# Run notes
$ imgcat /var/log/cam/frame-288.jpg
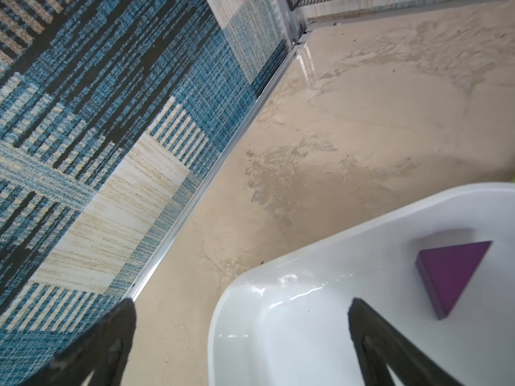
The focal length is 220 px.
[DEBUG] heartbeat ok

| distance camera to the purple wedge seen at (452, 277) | 15.7cm |
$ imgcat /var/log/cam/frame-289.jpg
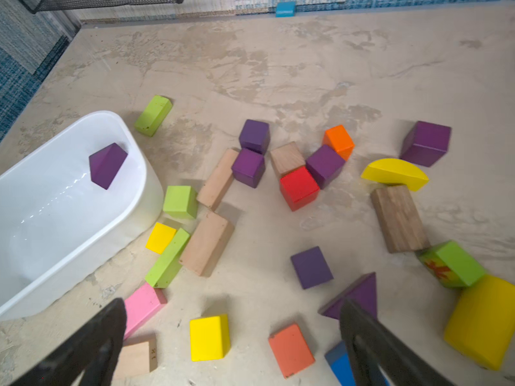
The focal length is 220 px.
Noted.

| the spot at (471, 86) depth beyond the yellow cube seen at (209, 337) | 9.6cm |
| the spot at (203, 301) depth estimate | 22.9cm |
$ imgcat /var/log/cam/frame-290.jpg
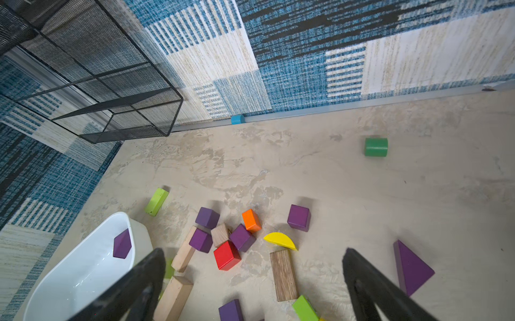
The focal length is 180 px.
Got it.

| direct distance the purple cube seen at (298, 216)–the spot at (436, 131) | 27.2cm |
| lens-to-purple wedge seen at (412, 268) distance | 21.2cm |
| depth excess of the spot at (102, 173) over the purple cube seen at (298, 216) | 40.8cm |
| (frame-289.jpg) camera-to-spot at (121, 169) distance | 30.2cm |
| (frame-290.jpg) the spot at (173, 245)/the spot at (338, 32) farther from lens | The spot at (173, 245) |
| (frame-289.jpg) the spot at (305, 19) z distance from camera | 37.2cm |
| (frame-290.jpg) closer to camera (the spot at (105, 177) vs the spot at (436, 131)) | The spot at (436, 131) |
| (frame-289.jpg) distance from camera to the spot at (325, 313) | 19.2cm |
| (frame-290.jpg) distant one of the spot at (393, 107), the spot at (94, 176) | The spot at (94, 176) |
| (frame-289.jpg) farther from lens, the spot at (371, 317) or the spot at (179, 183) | The spot at (179, 183) |
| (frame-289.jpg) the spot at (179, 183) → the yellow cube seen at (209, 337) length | 17.4cm |
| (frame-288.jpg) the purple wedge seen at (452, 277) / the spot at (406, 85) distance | 21.9cm |
